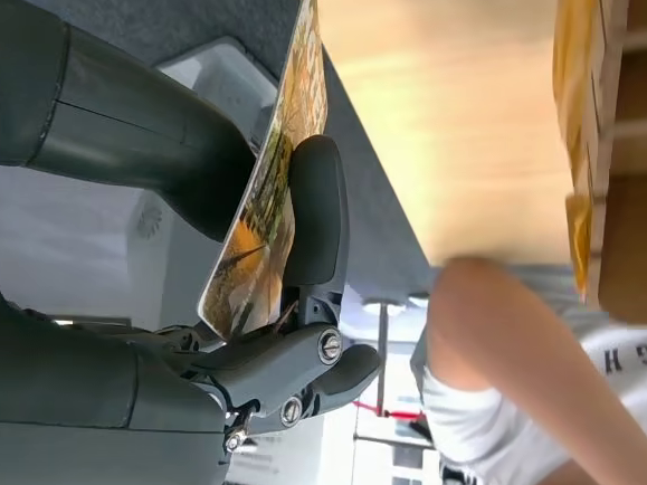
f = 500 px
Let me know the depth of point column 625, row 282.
18.7 cm.
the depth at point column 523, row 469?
63.2 cm.
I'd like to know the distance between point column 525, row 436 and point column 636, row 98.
58.9 cm.
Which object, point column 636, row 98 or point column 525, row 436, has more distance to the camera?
Point column 525, row 436.
